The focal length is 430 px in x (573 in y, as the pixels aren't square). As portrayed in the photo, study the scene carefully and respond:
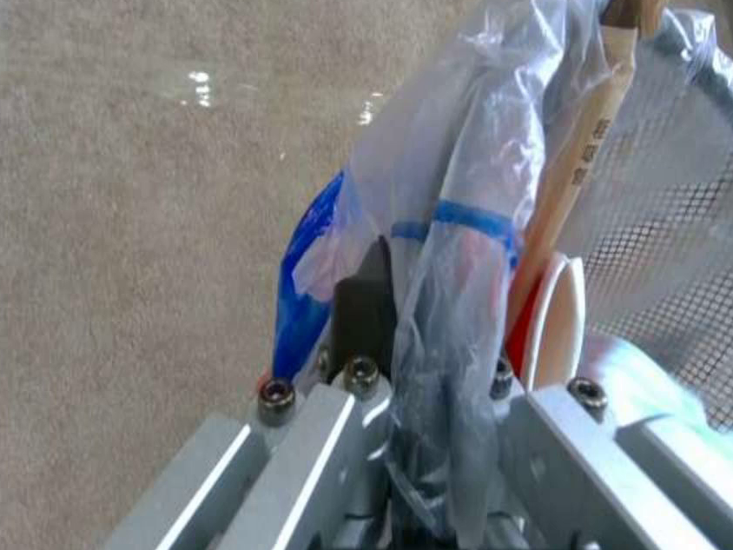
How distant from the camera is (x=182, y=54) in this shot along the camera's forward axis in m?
0.463

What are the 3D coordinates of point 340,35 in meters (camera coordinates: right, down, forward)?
(-0.035, -0.251, 0.589)

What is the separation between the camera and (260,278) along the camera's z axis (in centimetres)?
45.7

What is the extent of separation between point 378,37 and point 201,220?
34.8cm

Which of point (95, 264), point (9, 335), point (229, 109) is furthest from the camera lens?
point (229, 109)

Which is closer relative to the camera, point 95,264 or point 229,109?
point 95,264

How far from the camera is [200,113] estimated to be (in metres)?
0.460

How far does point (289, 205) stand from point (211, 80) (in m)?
0.136

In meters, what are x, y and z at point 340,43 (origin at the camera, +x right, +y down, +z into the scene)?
(-0.036, -0.240, 0.586)

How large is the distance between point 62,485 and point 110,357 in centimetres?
8.2

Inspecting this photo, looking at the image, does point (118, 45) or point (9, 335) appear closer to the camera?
point (9, 335)

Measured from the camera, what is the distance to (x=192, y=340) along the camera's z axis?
0.409 metres

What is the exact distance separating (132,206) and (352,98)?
0.981 feet

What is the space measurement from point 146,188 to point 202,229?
0.198ft

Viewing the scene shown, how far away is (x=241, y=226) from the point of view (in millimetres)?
459

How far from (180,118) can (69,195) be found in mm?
122

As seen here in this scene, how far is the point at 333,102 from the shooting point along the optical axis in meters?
0.558

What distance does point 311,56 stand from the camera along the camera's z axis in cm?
55.6

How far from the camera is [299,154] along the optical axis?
20.31 inches

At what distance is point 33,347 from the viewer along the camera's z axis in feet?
1.128

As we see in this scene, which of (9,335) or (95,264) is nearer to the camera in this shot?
(9,335)

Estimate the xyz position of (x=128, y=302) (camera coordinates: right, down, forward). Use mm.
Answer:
(-218, 19, 386)

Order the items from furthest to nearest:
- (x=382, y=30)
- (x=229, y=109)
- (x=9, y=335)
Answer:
(x=382, y=30), (x=229, y=109), (x=9, y=335)
